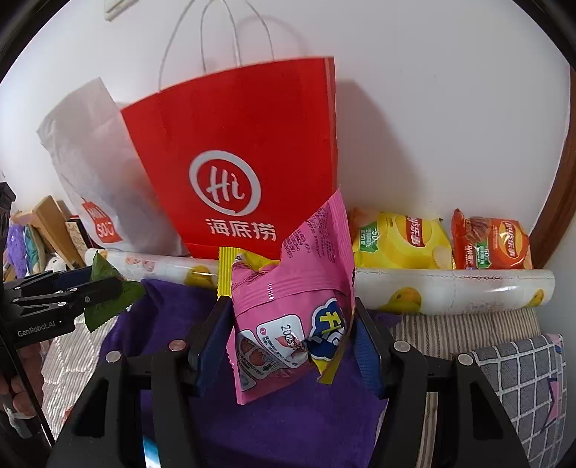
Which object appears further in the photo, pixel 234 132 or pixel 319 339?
pixel 234 132

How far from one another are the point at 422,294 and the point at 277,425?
0.687 feet

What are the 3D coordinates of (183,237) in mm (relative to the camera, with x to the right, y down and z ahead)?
(-158, 5, 320)

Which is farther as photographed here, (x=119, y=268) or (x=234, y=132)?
(x=119, y=268)

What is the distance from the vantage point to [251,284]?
98 mm

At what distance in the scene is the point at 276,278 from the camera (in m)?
0.10

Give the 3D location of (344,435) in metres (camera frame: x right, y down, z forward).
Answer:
(0.055, 0.195, 0.153)

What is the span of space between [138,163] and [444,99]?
1.435ft

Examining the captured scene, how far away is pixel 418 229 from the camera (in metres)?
0.29

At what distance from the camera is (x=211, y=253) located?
0.33 m

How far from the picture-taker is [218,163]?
0.21 metres

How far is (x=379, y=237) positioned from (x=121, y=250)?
0.41 m

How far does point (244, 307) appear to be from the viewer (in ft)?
0.31

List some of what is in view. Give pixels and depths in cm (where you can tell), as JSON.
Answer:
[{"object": "checked cloth", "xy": [523, 383]}, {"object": "pink snack packet", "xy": [288, 316], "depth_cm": 8.4}, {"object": "red paper bag", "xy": [240, 156], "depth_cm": 20.3}, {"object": "green snack packet", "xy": [108, 310], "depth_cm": 14.6}, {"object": "orange chip bag", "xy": [489, 246]}, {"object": "yellow chip bag", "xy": [400, 242], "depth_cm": 28.3}]

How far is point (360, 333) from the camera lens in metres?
0.08

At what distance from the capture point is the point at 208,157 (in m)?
0.21

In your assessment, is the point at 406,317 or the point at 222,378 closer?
the point at 222,378

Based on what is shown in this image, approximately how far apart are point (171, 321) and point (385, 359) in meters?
0.30
